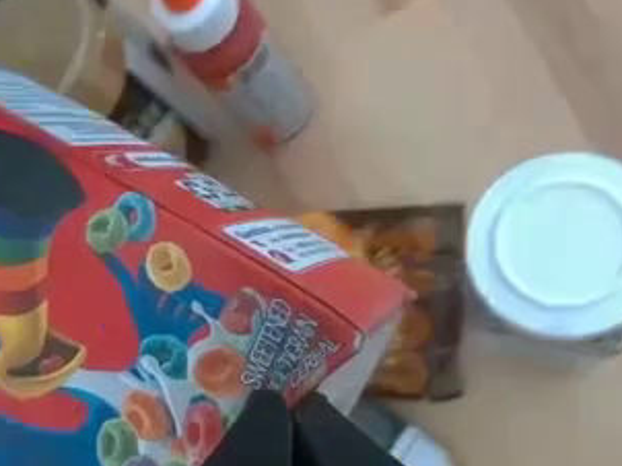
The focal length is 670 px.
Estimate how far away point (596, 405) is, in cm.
24.2
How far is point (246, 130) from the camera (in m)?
0.294
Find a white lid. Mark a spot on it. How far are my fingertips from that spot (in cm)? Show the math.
Where the fingertips would meet: at (296, 416), depth ≈ 10.9 cm
White lid: at (569, 234), depth ≈ 15.6 cm
Ahead = object depth − fingertip depth = 15.6 − 10.9 = 4.7 cm
Right of the fingertips ≈ 6.9 cm
Down from the fingertips ≈ -3.5 cm
Total distance = √(ahead² + right² + down²) = √(4.7² + 6.9² + (-3.5)²) = 9.1 cm
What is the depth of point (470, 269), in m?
0.165
